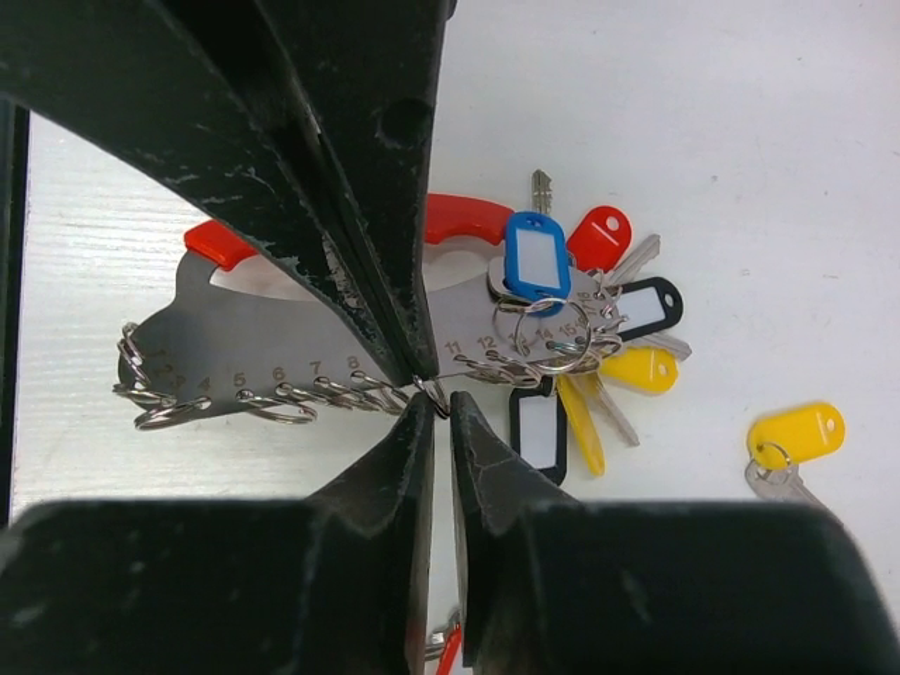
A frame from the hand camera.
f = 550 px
<question>Starting your eye at the yellow-tagged key seen at (807, 432) in the image and moving it to the red-tagged key seen at (598, 242), does your gaze move left or right?
a: left b: right</question>
<answer>a</answer>
<question>If this photo were mirrored left to right, would the red-tagged key seen at (598, 242) end up on the left half?
a: no b: yes</question>
<answer>b</answer>
<question>With a gradient filter shading the upper part of the frame, which of the red-tagged key seen at (598, 242) or the yellow-tagged key seen at (807, 432) receives heavier shading?
a: the red-tagged key b: the yellow-tagged key</question>
<answer>a</answer>
<question>Going from the bottom of the image toward the top, which do you get to later: the red-tagged key seen at (598, 242) or the yellow-tagged key seen at (807, 432)?
a: the yellow-tagged key b: the red-tagged key</question>
<answer>b</answer>
